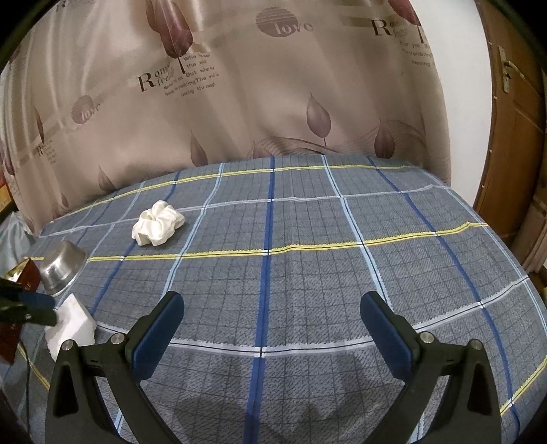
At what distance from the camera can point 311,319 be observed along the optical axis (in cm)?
15.4

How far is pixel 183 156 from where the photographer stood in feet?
1.403

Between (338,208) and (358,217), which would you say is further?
(338,208)

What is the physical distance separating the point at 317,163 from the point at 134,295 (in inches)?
15.08

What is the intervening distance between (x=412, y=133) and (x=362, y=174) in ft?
0.668

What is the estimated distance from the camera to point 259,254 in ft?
0.732

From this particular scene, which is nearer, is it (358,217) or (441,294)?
(441,294)

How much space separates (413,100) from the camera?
0.310 meters

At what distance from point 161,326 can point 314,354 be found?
4.13 inches

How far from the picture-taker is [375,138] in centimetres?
39.9

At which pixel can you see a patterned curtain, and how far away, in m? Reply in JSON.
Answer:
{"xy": [239, 102], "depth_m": 0.356}

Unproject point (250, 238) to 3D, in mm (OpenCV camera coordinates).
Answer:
(-26, 7, 247)

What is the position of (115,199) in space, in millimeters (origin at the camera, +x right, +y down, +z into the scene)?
(-401, -82, 424)

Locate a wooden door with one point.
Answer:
(513, 136)

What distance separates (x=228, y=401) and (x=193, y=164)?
0.456 metres

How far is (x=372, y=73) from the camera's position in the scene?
1.002 ft

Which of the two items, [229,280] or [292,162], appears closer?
[229,280]

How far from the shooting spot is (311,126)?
1.296ft

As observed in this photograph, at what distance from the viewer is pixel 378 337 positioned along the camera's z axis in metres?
0.079
